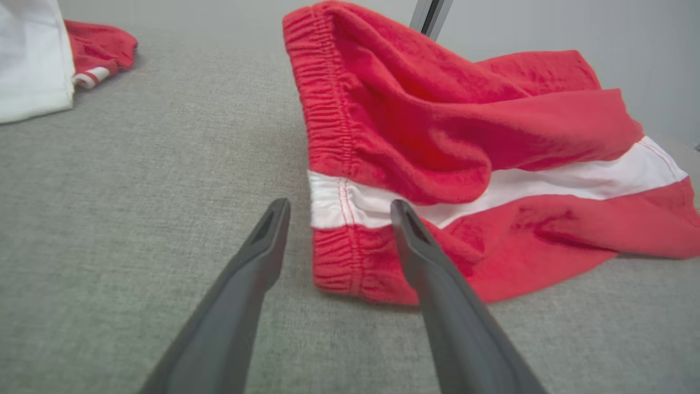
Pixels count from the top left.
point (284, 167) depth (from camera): 0.156 m
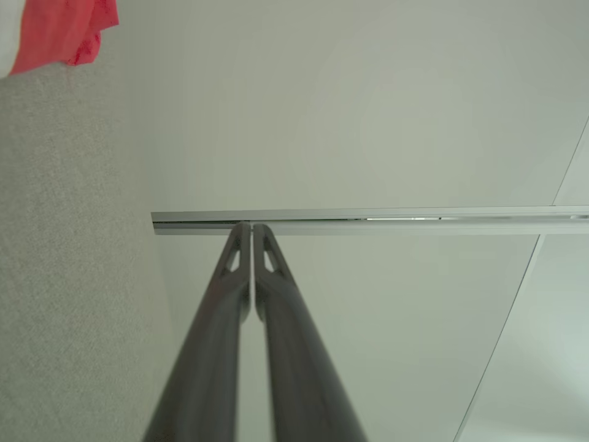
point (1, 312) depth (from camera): 0.144 m
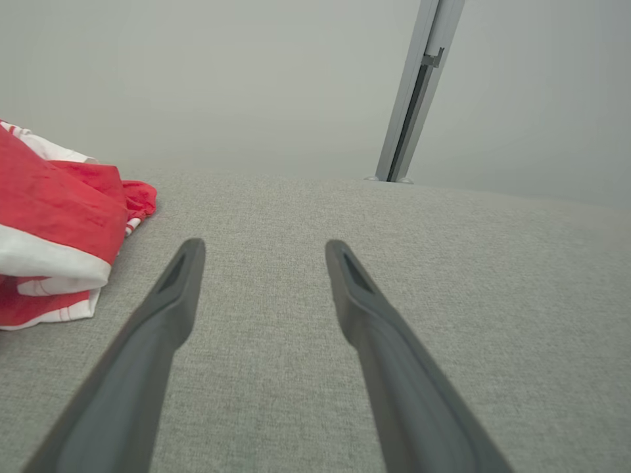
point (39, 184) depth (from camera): 0.178 m
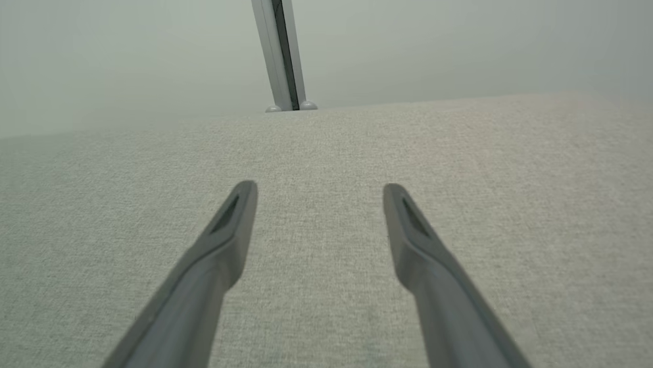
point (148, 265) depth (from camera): 0.211 m
